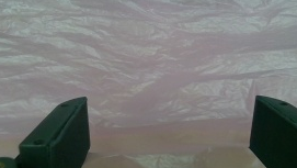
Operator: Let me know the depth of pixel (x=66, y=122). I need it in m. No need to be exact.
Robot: 0.08
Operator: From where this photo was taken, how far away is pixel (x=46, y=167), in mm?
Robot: 64
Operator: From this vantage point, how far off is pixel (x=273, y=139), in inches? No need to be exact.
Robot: 3
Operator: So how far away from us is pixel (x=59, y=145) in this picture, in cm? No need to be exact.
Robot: 7
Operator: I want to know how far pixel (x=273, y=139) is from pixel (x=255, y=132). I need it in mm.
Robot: 11
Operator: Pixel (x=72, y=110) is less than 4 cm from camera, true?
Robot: no
